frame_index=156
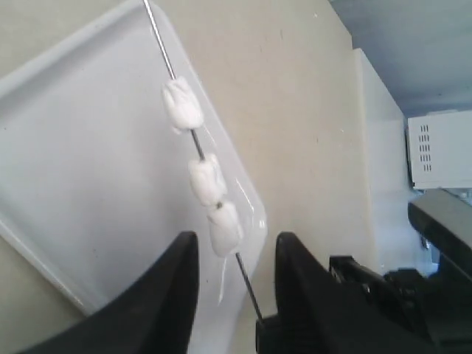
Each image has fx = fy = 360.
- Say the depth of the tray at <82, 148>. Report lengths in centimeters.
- 21.9 cm
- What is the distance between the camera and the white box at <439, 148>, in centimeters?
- 147.8 cm
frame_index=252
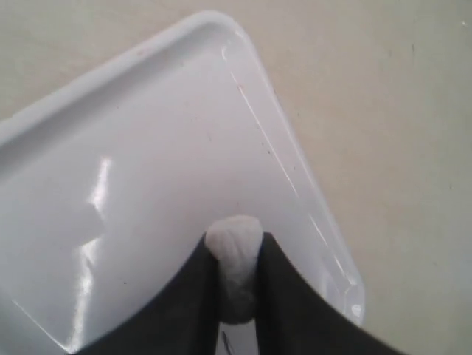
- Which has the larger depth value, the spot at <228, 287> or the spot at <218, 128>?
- The spot at <218, 128>
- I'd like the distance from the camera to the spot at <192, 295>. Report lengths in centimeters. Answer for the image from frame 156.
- 10.3 cm
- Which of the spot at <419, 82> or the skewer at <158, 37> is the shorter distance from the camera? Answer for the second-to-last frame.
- The skewer at <158, 37>
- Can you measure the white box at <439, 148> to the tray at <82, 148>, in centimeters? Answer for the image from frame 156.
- 155.9 cm
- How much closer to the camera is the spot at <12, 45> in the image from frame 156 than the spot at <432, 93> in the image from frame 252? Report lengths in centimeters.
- 23.0 cm
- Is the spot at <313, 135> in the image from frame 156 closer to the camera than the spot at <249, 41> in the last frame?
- No
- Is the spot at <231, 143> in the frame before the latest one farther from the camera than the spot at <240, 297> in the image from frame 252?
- Yes
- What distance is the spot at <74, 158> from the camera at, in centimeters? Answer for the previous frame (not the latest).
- 21.5 cm
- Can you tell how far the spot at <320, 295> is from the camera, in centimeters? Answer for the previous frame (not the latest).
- 8.0 cm
